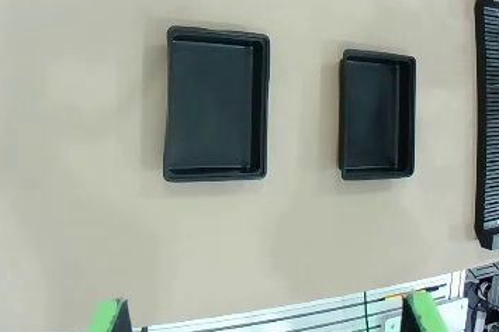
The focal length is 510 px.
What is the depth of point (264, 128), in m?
0.667
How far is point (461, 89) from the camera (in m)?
0.851
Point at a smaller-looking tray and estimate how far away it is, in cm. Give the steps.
Position in the image: (376, 151)
Opposite edges: (376, 179), (378, 53)
Span in the image = √((378 − 376)² + (179 − 53)²) = 126 px
Actual span ≈ 19.1 cm
Distance = focal length × actual span ÷ span in the image = 510 × 19.1 ÷ 126 = 77.3 cm
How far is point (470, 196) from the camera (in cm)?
88.2
